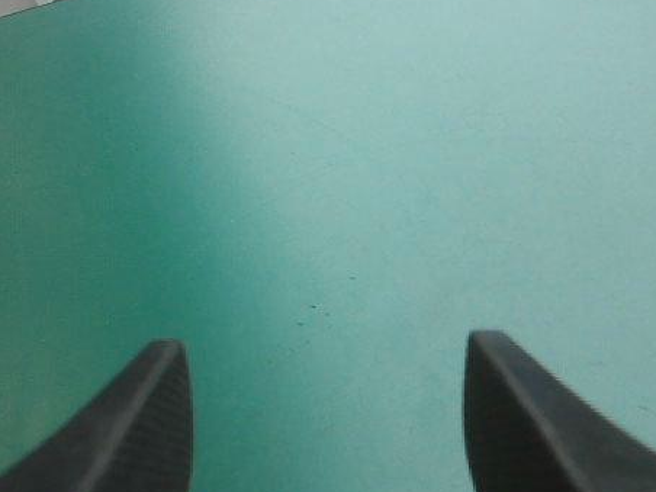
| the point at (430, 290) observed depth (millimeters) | 411 |
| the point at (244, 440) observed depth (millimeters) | 373 |
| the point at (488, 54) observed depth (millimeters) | 529 |
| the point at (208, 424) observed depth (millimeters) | 382 |
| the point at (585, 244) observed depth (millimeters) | 415 |
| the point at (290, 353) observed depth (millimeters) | 400 |
